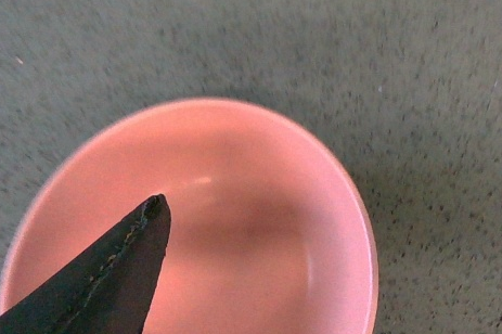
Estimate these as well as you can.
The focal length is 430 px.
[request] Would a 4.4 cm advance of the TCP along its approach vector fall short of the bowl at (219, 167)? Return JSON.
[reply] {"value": true}
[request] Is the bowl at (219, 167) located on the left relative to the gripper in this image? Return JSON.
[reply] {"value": true}
